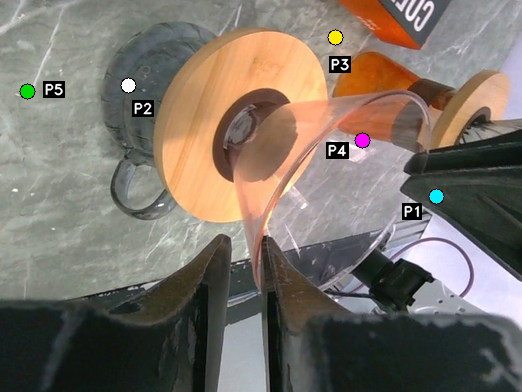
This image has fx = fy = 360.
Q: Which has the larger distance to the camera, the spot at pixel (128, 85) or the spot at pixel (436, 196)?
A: The spot at pixel (128, 85)
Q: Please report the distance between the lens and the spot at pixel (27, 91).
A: Approx. 22.6 cm
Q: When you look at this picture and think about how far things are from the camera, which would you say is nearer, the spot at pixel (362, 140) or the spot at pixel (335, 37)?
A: The spot at pixel (362, 140)
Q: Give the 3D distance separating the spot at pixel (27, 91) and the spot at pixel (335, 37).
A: Approx. 28.0 cm
